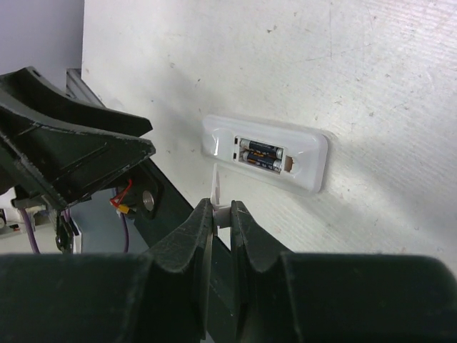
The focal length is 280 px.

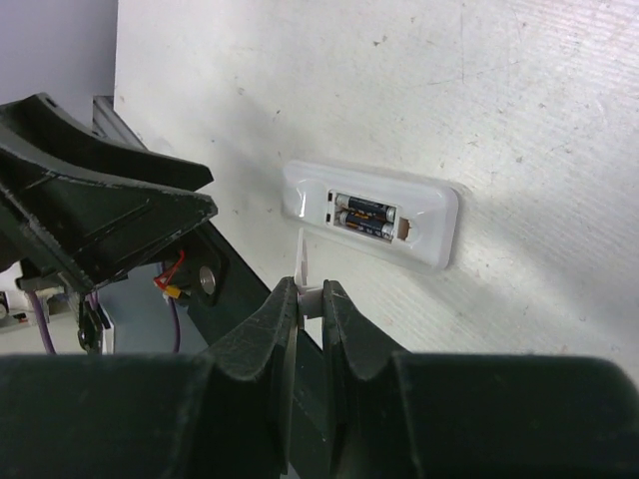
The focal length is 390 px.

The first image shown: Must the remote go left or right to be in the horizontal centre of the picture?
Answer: left
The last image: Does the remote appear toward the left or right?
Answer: right
